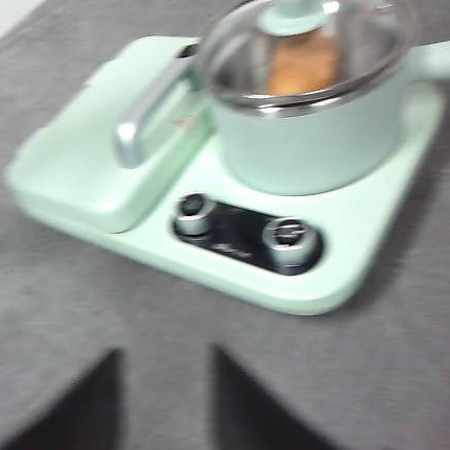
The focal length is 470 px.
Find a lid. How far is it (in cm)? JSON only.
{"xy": [261, 57], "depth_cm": 37.0}
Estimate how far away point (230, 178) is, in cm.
42.3
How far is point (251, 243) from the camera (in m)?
0.369
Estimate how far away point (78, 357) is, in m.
0.420
